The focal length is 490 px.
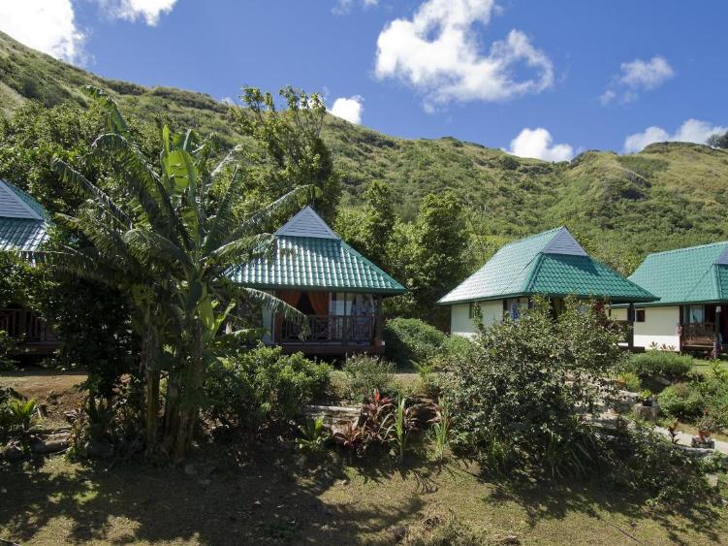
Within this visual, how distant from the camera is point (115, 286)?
8384 mm

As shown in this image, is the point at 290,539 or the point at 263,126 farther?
the point at 263,126

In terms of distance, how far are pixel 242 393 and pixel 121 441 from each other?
2114 mm

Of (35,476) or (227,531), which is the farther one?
(35,476)

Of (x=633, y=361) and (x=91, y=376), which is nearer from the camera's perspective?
(x=91, y=376)

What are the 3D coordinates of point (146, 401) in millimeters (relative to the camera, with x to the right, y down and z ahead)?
(-3696, 2195, 8823)

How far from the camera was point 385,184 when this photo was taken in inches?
1157

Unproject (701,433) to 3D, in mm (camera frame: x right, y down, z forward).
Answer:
(6676, 3164, 9277)

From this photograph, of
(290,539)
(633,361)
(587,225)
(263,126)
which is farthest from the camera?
(587,225)

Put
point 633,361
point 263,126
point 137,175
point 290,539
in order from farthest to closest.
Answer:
point 263,126
point 633,361
point 137,175
point 290,539

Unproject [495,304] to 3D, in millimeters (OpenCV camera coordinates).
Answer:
(5203, 1215, 19062)

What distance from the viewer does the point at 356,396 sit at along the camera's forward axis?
10.4 m

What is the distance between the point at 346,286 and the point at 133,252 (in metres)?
8.84

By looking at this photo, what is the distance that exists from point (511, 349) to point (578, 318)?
1.45 meters

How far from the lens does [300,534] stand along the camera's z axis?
6.85 m

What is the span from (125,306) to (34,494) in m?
3.00

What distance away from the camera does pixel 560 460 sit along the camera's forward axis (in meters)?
8.94

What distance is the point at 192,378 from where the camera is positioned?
806 centimetres

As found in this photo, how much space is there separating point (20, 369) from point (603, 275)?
18477mm

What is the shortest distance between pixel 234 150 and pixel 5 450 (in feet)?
20.7

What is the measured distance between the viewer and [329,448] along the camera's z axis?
30.9 ft

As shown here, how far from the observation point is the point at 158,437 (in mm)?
9041

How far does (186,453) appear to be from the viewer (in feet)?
29.1
